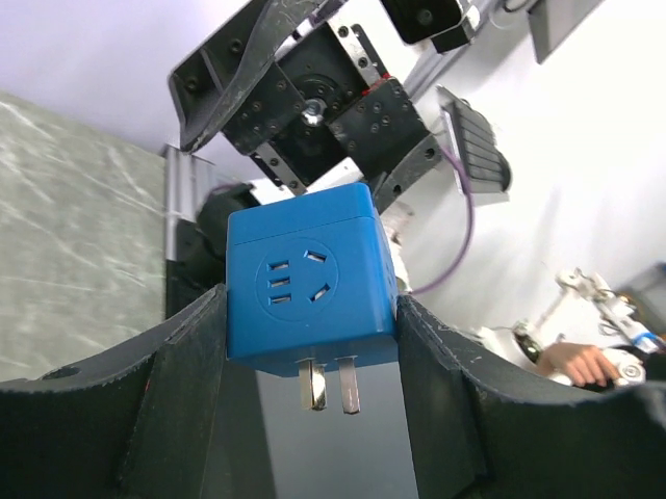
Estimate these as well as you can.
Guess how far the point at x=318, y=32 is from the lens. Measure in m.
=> 0.230 metres
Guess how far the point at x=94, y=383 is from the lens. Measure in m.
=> 0.066 metres
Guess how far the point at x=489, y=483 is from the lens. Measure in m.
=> 0.070 metres
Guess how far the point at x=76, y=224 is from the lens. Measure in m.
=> 0.490 metres
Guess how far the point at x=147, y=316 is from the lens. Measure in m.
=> 0.471 metres
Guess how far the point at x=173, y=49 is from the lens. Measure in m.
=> 0.598 metres
